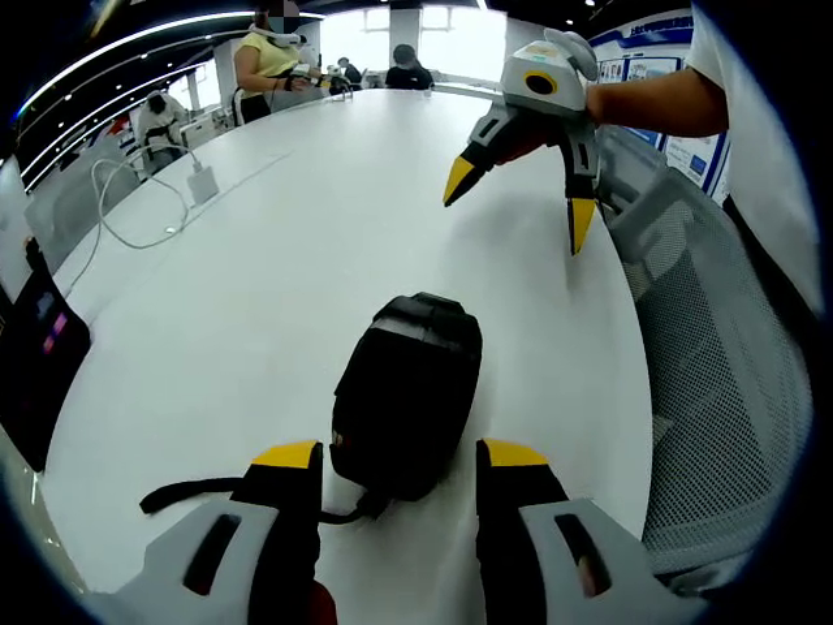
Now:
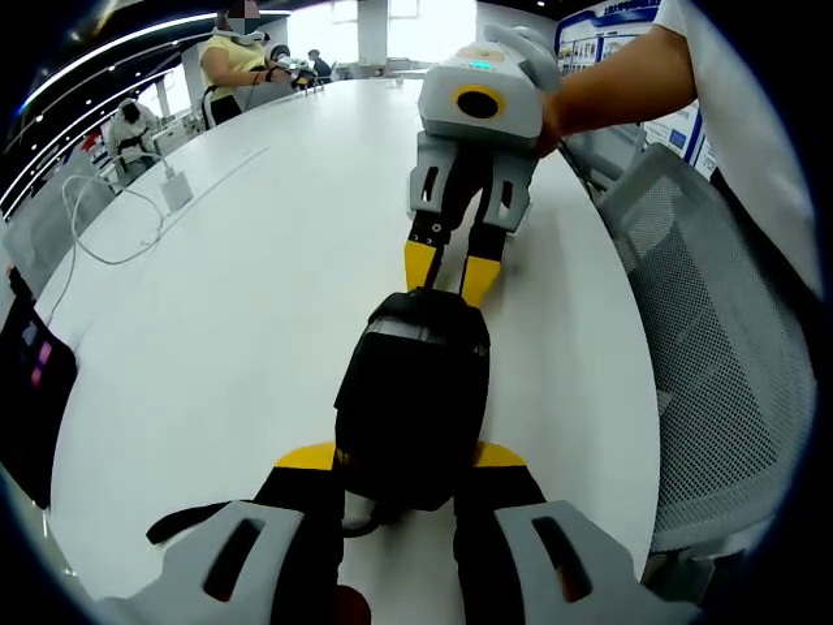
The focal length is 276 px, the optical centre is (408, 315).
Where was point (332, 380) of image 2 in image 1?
[340, 371]
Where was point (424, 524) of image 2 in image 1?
[413, 517]
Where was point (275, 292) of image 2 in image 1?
[294, 285]
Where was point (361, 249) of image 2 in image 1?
[379, 252]
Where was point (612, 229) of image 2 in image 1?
[623, 252]
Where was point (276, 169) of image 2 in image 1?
[304, 171]
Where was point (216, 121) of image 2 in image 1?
[245, 119]
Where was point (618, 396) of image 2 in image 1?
[619, 412]
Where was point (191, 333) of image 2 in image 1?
[210, 317]
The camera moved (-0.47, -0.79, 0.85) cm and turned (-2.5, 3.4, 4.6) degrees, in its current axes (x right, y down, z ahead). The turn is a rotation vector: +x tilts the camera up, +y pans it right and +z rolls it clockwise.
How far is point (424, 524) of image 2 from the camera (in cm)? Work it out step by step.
Same point in image 1: (413, 517)
Lens distortion: too large to triangulate
Depth by eye ~ 11.4 cm
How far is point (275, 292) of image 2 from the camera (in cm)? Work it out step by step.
Same point in image 1: (294, 285)
Lens distortion: too large to triangulate
Depth by eye ~ 20.1 cm
